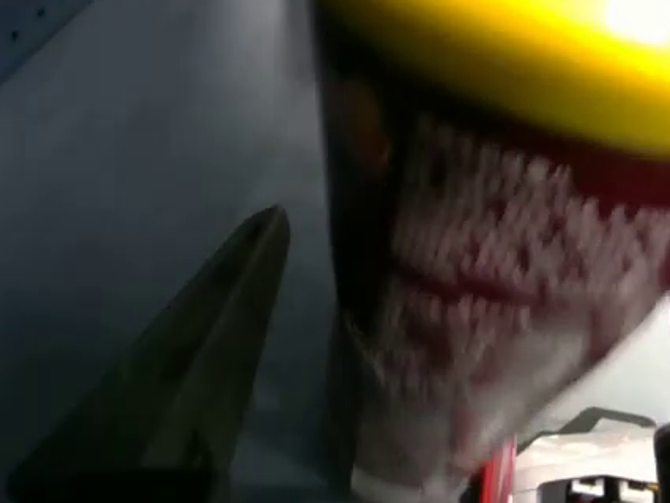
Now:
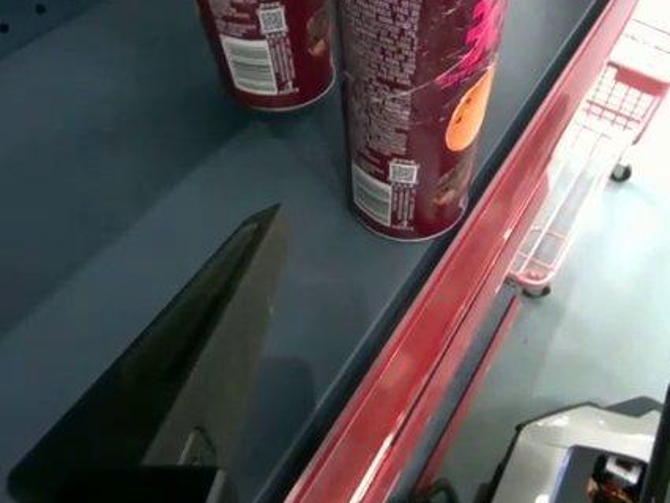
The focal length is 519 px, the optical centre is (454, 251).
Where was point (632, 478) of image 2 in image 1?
[597, 491]
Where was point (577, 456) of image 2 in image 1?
[547, 491]
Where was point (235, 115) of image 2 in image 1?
hidden
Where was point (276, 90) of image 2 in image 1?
hidden
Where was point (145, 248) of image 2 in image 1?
out of view
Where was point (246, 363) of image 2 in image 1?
on the gripper
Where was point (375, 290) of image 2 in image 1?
out of view
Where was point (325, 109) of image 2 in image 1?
hidden
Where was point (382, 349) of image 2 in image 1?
out of view
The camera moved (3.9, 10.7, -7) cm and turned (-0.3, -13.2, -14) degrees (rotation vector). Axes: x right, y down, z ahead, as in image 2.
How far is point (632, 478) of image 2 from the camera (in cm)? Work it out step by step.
Same point in image 1: (597, 491)
Lens distortion: small
Without the rotation = (597, 491) rotated by (0.3, 13.2, 14) degrees = (665, 552)
Shift in y = 552 − 478 = 74 px
Pixels from centre = 552 − 251 = 301 px
Depth = (focal length × move down − pixels from centre × move ahead) ÷ shift = (519 × 10.7 − 301 × (-7)) ÷ 74 = (5553.3 − (-2107)) ÷ 74 = 7660.3 ÷ 74 = 103.5 cm
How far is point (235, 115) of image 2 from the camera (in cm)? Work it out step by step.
Same point in image 1: hidden, so can't triangulate
Estimated depth ≈ 30.5 cm
